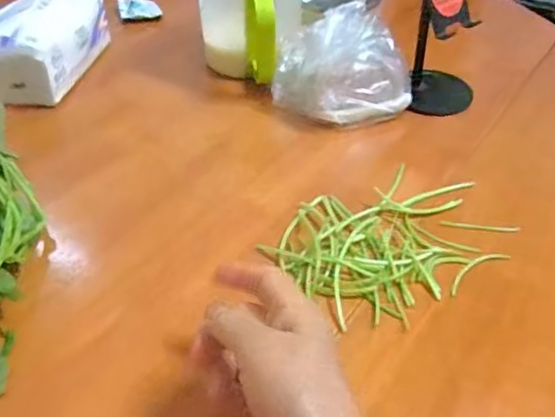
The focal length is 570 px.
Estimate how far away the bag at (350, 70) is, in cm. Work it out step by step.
Endpoints: (270, 88), (411, 88)
Physical size ≈ 15.3 cm
Size in the image = 411 - 270 = 141 px
Depth = focal length × physical size / size in the image = 570 × 15.3 / 141 = 61.9 cm
